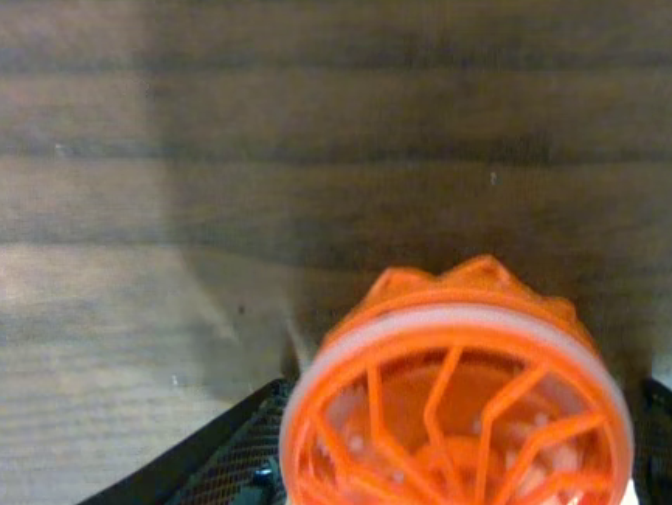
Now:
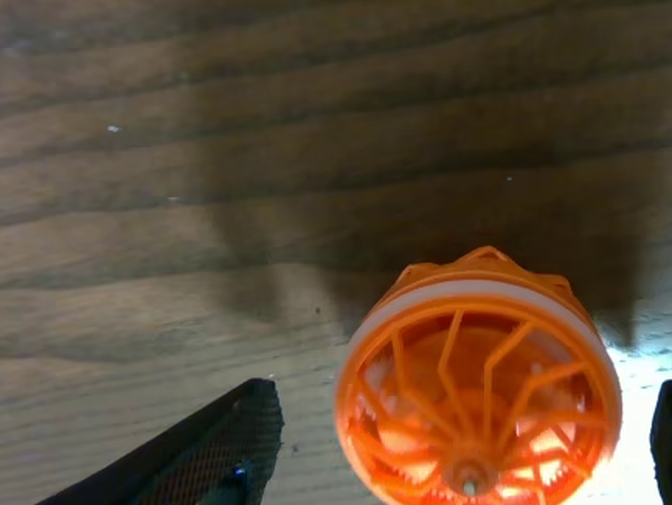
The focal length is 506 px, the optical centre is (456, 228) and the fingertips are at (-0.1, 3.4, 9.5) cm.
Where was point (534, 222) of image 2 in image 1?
[519, 229]
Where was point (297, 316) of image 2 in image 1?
[214, 312]
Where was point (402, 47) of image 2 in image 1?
out of view
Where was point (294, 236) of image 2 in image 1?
[216, 214]
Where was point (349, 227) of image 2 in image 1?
[289, 210]
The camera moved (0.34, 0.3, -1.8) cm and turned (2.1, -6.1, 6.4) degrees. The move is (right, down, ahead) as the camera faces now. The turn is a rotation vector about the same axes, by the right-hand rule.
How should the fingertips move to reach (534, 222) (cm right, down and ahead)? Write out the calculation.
Match in image 1: (519, 229)
Lens distortion: small
Corrected for the turn = (519, 229) rotated by (-2.1, 6.1, -6.4) degrees = (575, 238)
Parallax in x = 575 - 534 = 41 px
Pixels from centre = 575 - 456 = 119 px
Depth = (focal length · move right - pixels from centre · move ahead) / parallax = (506 · 0.34 - 119 · (-1.8)) / 41 = (172.04 - (-214.2)) / 41 = 386.24 / 41 = 9.4 cm
Right of the camera = (x - centre x) · depth / focal length = (534 - 456) · 9.4 / 506 = 1.4 cm
Down from the camera = (y - centre y) · depth / focal length = (222 - 228) · 9.4 / 506 = -0.1 cm
Offset = (right, down, depth) - fingertips = (1.4, -0.1, 9.4) - (-0.1, 3.4, 9.5) = (1.5, -3.5, -0.1) cm
Between the fingers? no
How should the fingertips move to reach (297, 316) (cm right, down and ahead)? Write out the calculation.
Match in image 1: (214, 312)
Lens distortion: small
Corrected for the turn = (214, 312) rotated by (-2.1, 6.1, -6.4) degrees = (287, 350)
Parallax in y = 350 - 316 = 34 px
Pixels from centre = 350 - 228 = 122 px
Depth = (focal length · move down - pixels from centre · move ahead) / parallax = (506 · 0.3 - 122 · (-1.8)) / 34 = (151.8 - (-219.6)) / 34 = 371.4 / 34 = 10.9 cm
Right of the camera = (x - centre x) · depth / focal length = (297 - 456) · 10.9 / 506 = -3.4 cm
Down from the camera = (y - centre y) · depth / focal length = (316 - 228) · 10.9 / 506 = 1.9 cm
Offset = (right, down, depth) - fingertips = (-3.4, 1.9, 10.9) - (-0.1, 3.4, 9.5) = (-3.3, -1.5, 1.4) cm
Between the fingers? no
